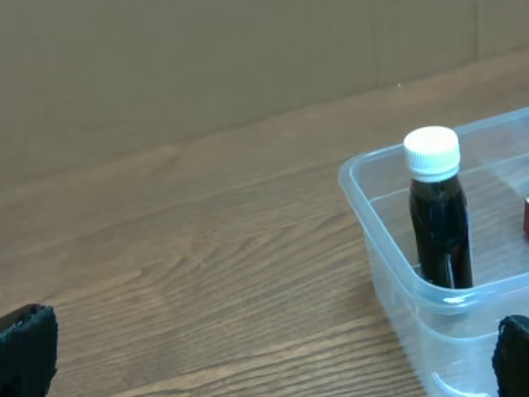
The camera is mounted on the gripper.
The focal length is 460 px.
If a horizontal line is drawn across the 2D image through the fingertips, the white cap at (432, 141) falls above it.
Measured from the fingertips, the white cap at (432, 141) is 191 millimeters away.
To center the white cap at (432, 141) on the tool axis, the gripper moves 88 millimeters right and 27 millimeters down.
